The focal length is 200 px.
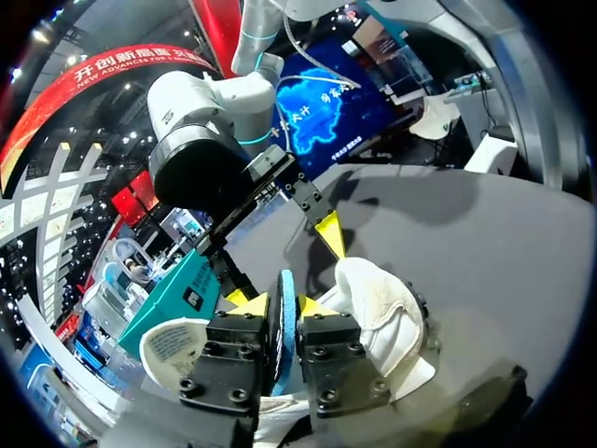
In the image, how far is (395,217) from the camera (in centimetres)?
29.9

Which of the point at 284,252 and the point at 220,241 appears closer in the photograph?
the point at 220,241

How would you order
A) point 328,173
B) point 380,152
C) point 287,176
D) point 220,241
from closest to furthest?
point 287,176 < point 220,241 < point 328,173 < point 380,152

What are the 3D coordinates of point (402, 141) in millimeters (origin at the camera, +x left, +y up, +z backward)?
(-1827, 1352, -2694)

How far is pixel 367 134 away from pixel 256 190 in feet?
8.055

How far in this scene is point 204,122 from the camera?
0.598 ft

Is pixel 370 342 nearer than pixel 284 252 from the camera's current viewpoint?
Yes

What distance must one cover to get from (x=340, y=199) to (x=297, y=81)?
2.057 metres

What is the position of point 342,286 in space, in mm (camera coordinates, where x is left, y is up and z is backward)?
(-33, -41, -121)

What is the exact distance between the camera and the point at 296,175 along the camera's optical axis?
6.27 inches

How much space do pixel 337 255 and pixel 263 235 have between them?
0.610 metres

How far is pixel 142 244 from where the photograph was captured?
4726 mm

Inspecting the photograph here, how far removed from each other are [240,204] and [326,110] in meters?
2.285

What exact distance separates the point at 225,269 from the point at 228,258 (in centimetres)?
1.5

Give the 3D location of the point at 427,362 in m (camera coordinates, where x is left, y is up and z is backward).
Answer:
(-0.112, -0.115, -0.103)

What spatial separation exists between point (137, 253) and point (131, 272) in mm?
1800

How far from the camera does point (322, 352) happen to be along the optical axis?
0.065 m

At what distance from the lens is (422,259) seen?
0.197m

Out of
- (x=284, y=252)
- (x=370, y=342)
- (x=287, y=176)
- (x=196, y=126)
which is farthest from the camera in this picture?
(x=284, y=252)

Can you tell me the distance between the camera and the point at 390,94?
3349mm

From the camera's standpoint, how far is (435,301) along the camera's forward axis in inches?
5.74

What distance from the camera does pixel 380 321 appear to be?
0.085m

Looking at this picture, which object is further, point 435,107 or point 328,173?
point 435,107
